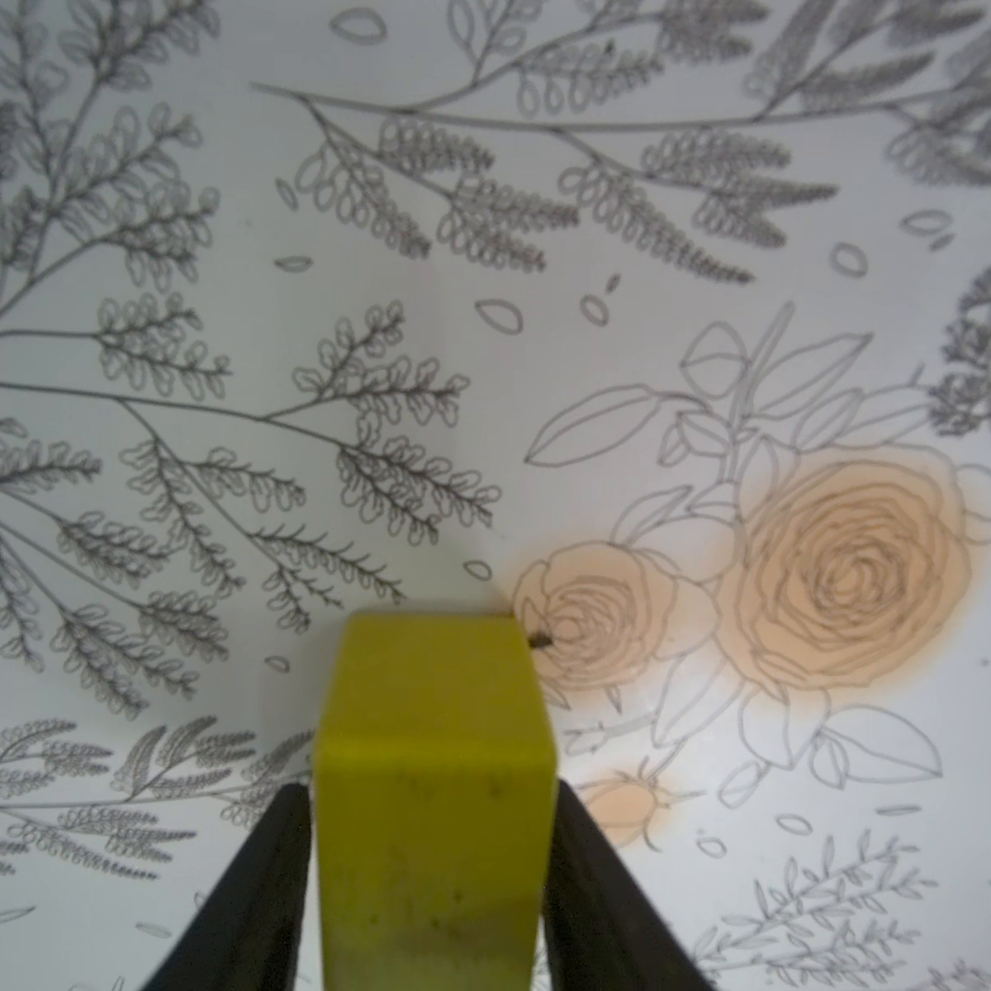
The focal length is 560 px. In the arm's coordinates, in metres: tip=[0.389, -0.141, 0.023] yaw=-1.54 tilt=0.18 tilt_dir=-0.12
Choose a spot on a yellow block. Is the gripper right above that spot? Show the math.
Yellow block: at (432, 751)
Where the gripper would land: (416, 806)
Offset right in the image: about 0.001 m
Offset up in the image: about 0.028 m
Image right, in the arm's axes = (cos(yaw), sin(yaw)) = (cos(-1.54), sin(-1.54)) = (0.031, -1.000)
Image up, in the arm's axes = (-sin(yaw), cos(yaw)) = (1.000, 0.031)
Move = offset right * image right + offset up * image up = 0.001 * (0.031, -1.000) + 0.028 * (1.000, 0.031) = (0.028, 0.000) m
New position = tip + move = (0.389, -0.141) + (0.028, 0.000) = (0.417, -0.141) m
Length of the move = sqrt(0.028^2 + 0.000^2) = 0.028 m
Lined up (within 0.02 m)? 0.028 >= 0.02, so no
